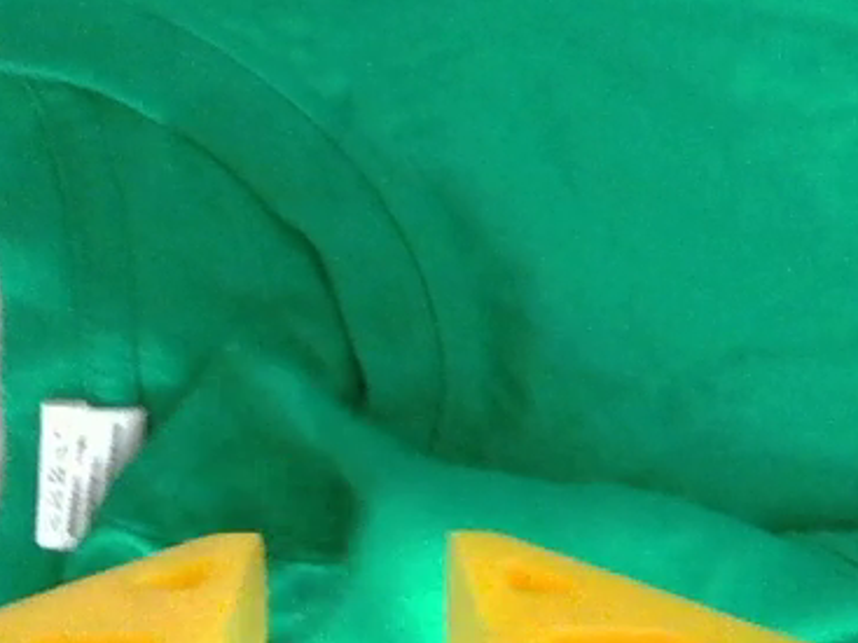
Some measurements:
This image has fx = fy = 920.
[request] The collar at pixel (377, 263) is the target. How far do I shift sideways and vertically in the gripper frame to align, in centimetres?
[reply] right 0.5, down 2.1
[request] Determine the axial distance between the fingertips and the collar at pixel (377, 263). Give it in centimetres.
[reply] 11.4
